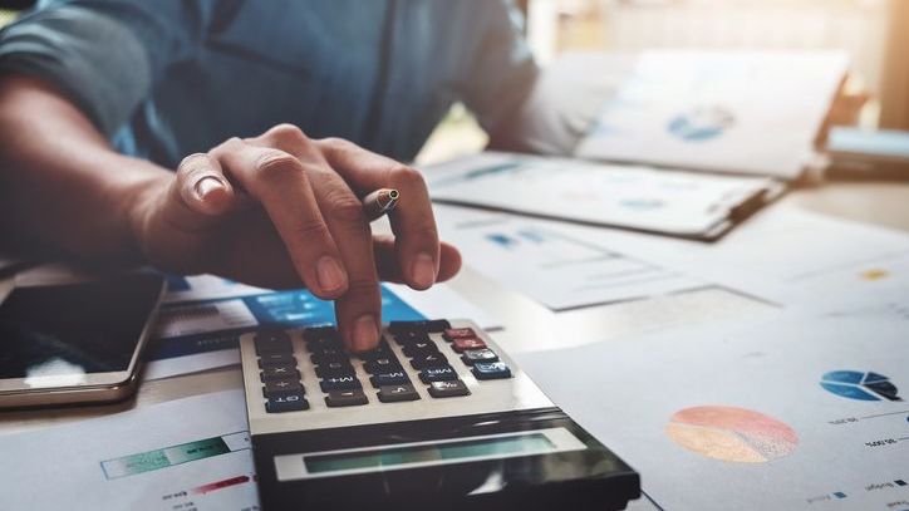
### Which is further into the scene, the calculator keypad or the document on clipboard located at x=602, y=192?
The document on clipboard, I'd say.

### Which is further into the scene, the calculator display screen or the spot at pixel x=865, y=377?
The spot at pixel x=865, y=377, I'd say.

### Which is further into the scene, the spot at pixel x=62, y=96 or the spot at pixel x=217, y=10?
The spot at pixel x=217, y=10, I'd say.

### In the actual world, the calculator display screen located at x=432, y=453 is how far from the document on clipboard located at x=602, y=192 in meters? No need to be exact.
Around 0.54 metres, point to point.

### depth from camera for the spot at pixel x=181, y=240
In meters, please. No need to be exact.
That's 0.68 metres.

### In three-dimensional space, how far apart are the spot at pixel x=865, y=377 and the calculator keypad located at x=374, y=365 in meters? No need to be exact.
I get 0.23 metres.

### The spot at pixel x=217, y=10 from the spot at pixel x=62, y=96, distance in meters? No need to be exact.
Just about 0.21 metres.

